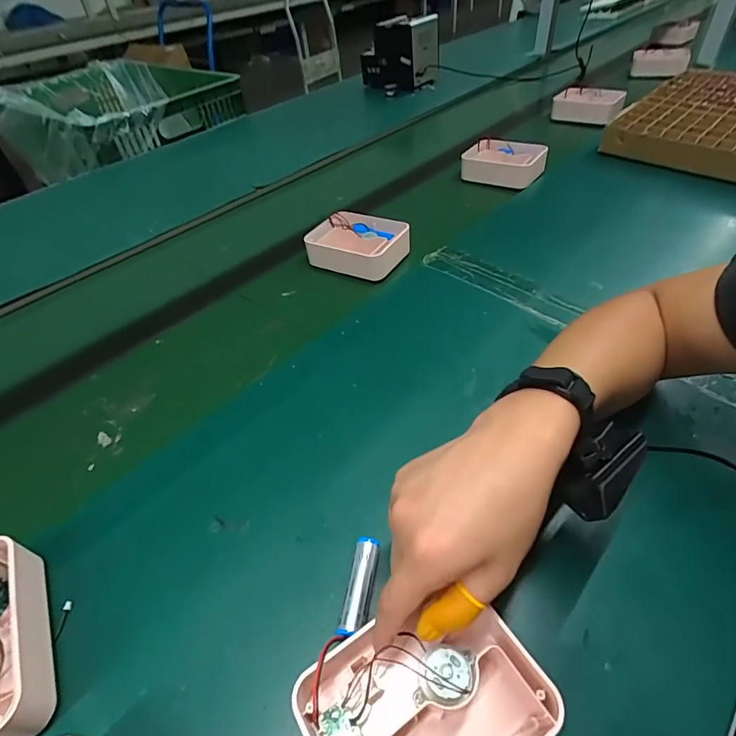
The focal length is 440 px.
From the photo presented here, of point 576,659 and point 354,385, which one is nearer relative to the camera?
point 576,659

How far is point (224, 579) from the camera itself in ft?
1.096

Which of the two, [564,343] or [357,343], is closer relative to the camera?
[564,343]

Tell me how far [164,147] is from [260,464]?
100.9 centimetres

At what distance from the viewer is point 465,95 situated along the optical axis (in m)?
1.142

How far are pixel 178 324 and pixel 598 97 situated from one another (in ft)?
3.120

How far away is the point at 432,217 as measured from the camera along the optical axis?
75.1 cm

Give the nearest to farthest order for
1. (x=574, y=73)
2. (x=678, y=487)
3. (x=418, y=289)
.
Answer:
(x=678, y=487), (x=418, y=289), (x=574, y=73)

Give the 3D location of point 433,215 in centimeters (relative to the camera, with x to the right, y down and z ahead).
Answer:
(11.1, -25.8, 75.0)

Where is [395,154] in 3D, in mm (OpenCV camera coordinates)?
(66, -525, 1085)

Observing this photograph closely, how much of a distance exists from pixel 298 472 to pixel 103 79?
1613mm

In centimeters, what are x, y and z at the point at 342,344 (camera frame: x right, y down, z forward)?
(-2.9, -2.7, 50.4)

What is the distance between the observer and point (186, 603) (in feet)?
1.066

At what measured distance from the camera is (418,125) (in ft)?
3.552

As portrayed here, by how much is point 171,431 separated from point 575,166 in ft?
2.493

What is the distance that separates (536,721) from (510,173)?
72.9 cm

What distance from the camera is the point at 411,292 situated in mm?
557

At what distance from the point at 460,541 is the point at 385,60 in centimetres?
129.9

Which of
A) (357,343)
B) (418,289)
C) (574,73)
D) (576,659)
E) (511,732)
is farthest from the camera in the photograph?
(574,73)

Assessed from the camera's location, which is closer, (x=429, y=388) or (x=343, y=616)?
(x=343, y=616)

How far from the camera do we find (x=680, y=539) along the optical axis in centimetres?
33.4

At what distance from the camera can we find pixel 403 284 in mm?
571

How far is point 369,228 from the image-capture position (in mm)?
623
